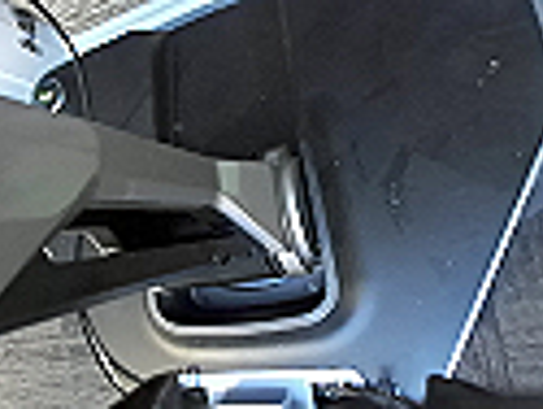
Can you tell how far pixel (453,80) is from the camera?
Answer:
383 millimeters.
distance from camera to pixel (458,337)?
Answer:
350 millimeters.
From where this photo was taken, how far away is pixel (67,180)?
Answer:
130 millimeters.
